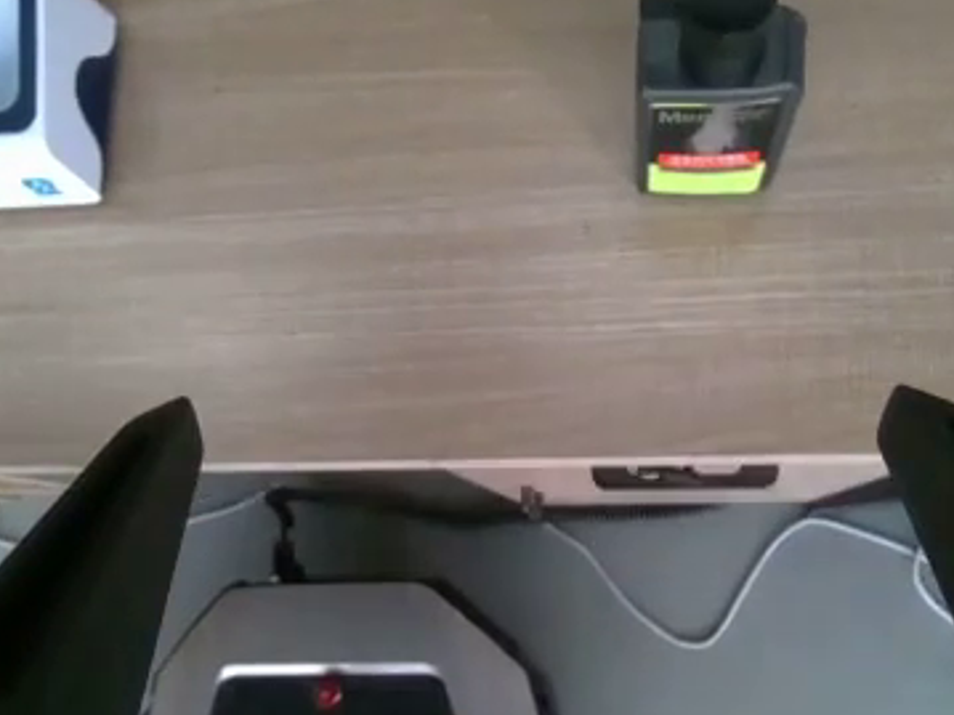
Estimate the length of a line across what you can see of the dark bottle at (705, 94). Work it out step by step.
True span ≈ 6.1 cm
Endpoints: (639, 94), (801, 94)
Span in pixels = 801 - 639 = 162 px
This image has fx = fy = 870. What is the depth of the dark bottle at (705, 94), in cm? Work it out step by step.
Depth = focal length * true span / span in pixels = 870 * 6.1 / 162 = 32.8 cm
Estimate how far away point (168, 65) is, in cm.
48.7
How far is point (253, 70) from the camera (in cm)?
47.7
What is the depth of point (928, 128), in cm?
41.3
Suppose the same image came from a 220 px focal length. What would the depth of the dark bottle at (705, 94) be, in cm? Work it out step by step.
Depth = focal length * true span / span in pixels = 220 * 6.1 / 162 = 8.3 cm
